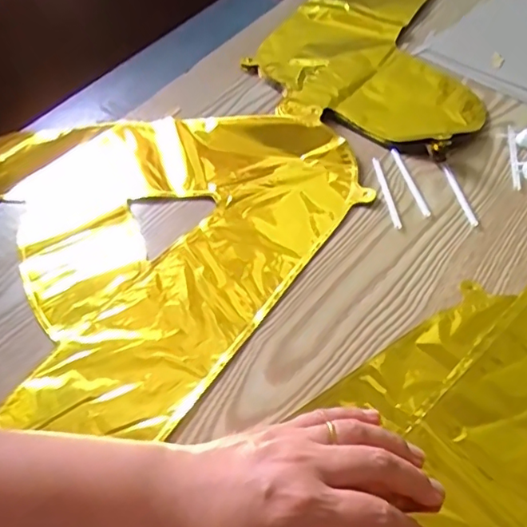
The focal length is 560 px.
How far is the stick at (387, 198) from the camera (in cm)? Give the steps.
Edge pixels: (373, 157), (399, 229)
Real span: about 6.3 cm
Apparent span = sqrt((399 - 373)^2 + (229 - 157)^2) = 77 px
Depth = focal length * real span / apparent span = 560 * 6.3 / 77 = 45.8 cm
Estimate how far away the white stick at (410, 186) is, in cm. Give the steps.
Edge pixels: (392, 148), (428, 217)
Real span: about 6.5 cm
Apparent span = sqrt((428 - 392)^2 + (217 - 148)^2) = 78 px
Depth = focal length * real span / apparent span = 560 * 6.5 / 78 = 46.7 cm
